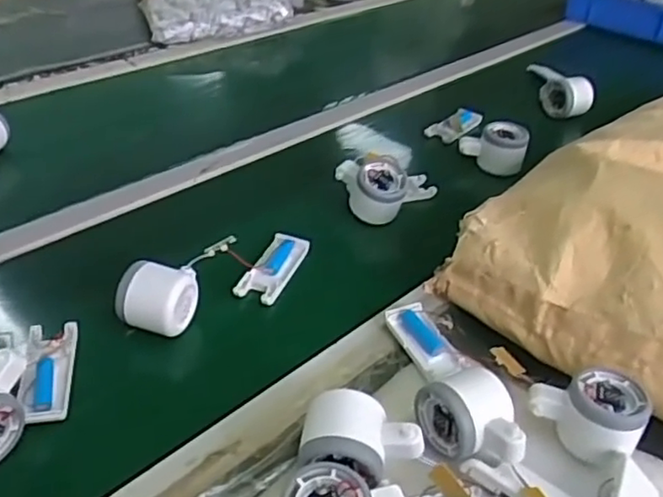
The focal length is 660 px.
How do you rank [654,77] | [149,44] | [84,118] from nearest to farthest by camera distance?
[84,118]
[149,44]
[654,77]

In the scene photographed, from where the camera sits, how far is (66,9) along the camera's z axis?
123.5 centimetres

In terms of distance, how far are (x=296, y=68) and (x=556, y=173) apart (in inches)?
29.38

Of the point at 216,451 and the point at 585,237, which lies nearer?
the point at 216,451

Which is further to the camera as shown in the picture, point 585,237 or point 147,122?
point 147,122

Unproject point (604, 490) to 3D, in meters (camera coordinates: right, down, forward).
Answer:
(0.191, 0.170, 0.464)

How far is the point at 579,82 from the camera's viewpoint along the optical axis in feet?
3.194

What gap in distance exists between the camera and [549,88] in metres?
0.997

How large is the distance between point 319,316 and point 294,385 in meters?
0.108

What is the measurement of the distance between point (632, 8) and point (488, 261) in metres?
0.985

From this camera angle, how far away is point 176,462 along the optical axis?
0.489m

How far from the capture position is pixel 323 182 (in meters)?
0.780

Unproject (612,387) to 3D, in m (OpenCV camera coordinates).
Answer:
(0.214, 0.105, 0.504)

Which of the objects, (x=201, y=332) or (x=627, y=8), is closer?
(x=201, y=332)

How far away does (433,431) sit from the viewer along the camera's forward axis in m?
0.501

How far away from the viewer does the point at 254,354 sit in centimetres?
62.8

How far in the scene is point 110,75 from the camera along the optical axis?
102.1 cm

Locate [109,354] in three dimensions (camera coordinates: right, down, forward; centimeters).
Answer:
(-19.7, 9.4, 58.2)

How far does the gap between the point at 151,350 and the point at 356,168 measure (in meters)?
0.307

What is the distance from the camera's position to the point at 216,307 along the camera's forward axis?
62.8 cm

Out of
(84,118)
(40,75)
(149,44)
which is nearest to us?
(84,118)

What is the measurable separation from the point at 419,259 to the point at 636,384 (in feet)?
1.006

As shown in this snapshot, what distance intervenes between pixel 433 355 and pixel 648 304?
0.180 metres
